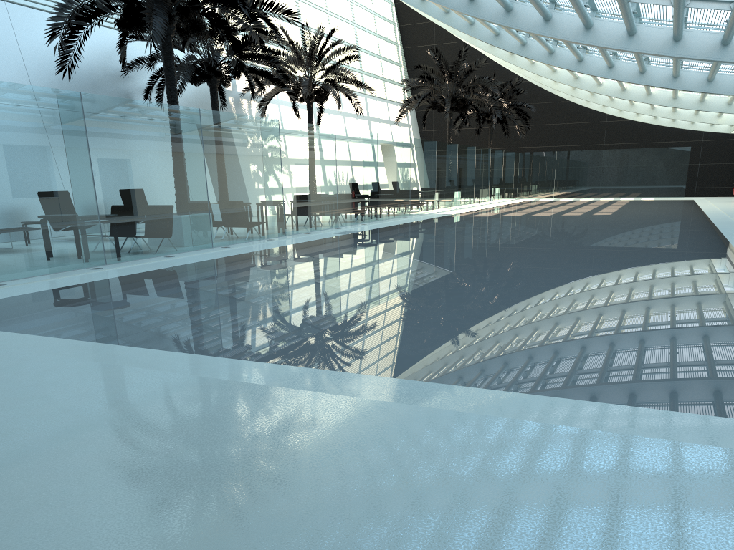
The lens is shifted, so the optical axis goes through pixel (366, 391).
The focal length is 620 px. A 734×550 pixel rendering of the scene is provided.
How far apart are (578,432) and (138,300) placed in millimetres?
5884

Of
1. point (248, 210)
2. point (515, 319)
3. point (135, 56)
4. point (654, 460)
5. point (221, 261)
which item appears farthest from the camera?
point (135, 56)

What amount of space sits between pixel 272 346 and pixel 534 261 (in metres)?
6.45

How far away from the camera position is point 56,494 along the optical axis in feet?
9.01

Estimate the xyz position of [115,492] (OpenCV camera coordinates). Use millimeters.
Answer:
(-1111, 446, 2755)

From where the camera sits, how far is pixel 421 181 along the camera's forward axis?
23266 mm

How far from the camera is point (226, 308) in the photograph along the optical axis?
696 cm

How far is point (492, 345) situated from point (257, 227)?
10.3 m

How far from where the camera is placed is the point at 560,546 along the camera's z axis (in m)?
2.29

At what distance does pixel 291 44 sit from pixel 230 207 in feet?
38.8

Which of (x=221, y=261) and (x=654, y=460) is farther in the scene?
(x=221, y=261)

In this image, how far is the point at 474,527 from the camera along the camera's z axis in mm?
2424

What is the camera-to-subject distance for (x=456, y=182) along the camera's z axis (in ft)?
88.9

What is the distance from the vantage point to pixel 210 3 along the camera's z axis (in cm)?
1184

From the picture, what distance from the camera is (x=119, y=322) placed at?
6344 mm

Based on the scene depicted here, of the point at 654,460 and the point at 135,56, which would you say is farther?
the point at 135,56

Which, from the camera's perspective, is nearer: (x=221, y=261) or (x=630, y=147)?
(x=221, y=261)

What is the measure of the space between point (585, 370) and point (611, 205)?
26.8m

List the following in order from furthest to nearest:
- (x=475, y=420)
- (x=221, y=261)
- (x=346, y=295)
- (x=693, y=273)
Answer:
(x=221, y=261)
(x=693, y=273)
(x=346, y=295)
(x=475, y=420)

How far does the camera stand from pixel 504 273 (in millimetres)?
9042

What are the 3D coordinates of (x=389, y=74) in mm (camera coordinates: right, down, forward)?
(1350, -18931, 37362)

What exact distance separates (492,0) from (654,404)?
14.5 m

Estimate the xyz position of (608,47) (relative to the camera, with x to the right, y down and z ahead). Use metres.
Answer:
(5.45, -7.77, 14.12)
